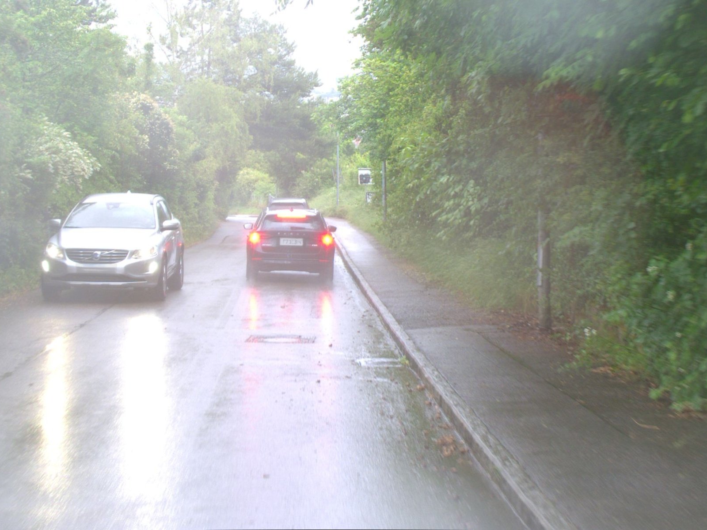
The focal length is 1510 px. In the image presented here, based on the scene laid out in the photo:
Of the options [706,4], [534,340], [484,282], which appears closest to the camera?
[706,4]

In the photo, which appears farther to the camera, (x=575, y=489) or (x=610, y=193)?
(x=610, y=193)

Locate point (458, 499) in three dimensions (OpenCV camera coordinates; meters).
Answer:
(0.57, 1.26, 8.22)

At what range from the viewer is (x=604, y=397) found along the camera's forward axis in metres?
11.5

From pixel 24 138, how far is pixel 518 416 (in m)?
13.7

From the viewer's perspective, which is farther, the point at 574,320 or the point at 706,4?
the point at 574,320

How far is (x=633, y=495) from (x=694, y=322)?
3050mm

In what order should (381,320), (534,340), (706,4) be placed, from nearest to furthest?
(706,4) → (534,340) → (381,320)

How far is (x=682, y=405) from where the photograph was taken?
1084 centimetres

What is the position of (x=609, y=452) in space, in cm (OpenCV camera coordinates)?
(151, 110, 894)

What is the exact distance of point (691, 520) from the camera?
6.88 m

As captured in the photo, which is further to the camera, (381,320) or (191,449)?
(381,320)

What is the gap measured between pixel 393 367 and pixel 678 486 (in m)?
8.13

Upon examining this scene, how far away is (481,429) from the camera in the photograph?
10030mm

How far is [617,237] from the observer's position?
11450 mm

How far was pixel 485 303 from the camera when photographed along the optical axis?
2178cm

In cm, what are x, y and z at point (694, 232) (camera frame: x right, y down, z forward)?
(251, -24, 1119)

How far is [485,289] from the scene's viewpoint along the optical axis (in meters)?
22.8

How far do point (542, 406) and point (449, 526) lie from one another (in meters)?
3.83

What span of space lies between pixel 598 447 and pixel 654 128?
9.65ft

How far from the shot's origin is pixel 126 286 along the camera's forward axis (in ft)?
74.7

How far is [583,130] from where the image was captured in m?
14.6

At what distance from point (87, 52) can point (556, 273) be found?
17048 millimetres
